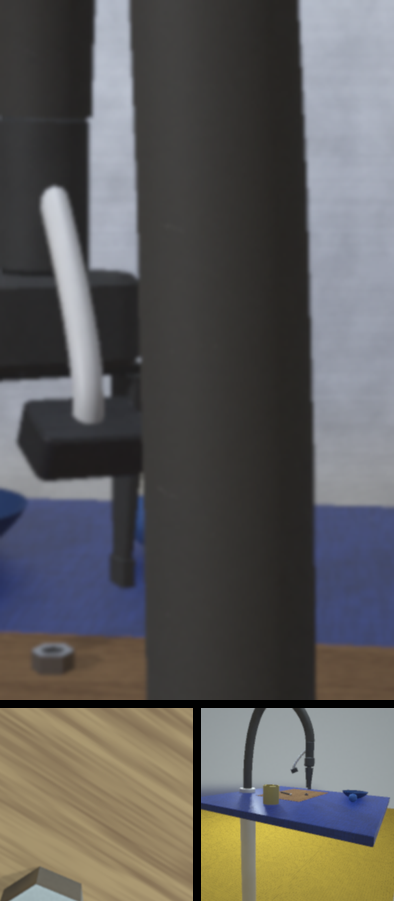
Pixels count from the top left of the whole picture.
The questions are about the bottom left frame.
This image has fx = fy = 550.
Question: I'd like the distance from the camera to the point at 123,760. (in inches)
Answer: 4.9 in

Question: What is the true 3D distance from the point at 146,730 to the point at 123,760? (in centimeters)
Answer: 0.8 cm

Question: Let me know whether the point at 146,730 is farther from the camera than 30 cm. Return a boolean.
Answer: False

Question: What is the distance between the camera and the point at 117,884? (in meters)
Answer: 0.134 m

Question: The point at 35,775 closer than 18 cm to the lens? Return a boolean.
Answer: True

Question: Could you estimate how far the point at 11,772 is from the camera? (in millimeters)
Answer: 125 mm

